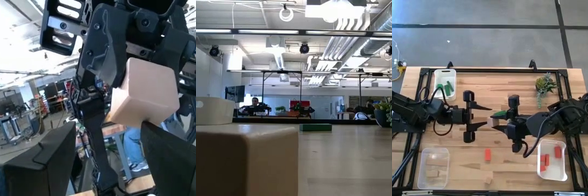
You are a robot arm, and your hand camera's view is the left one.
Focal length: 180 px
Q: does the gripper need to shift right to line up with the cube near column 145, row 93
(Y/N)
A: Y
